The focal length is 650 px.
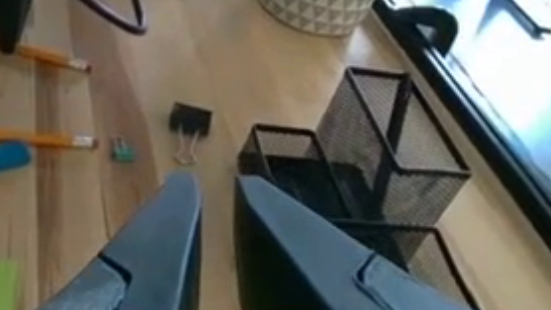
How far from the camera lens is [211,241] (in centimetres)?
44.0

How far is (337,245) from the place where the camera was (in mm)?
82

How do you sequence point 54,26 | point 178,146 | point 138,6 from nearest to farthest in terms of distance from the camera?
point 178,146, point 54,26, point 138,6

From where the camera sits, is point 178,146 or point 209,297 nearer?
point 209,297

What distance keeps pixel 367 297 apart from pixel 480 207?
1.743 feet

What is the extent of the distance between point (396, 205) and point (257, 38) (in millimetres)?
277

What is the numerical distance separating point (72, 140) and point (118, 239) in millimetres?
395

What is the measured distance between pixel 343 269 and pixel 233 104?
1.599 ft

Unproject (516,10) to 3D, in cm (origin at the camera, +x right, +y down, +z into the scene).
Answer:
(113.3, -70.1, 328.4)

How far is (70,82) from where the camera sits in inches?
19.70

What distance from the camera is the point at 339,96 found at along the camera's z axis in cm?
47.7

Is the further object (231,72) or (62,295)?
(231,72)

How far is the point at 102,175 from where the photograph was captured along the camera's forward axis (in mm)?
443

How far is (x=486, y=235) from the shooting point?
55.2cm

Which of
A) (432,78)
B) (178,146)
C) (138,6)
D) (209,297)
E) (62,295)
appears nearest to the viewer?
(62,295)

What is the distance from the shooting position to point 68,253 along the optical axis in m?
0.39

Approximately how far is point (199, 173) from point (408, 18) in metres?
0.38

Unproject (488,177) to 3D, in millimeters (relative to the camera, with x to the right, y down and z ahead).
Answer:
(182, 18, 613)

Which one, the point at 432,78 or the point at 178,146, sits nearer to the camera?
the point at 178,146

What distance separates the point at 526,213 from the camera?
58.9cm

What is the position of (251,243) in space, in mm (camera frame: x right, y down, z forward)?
(-4, 12, 94)

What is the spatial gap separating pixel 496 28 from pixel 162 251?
3.22 m

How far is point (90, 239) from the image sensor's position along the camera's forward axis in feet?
1.32
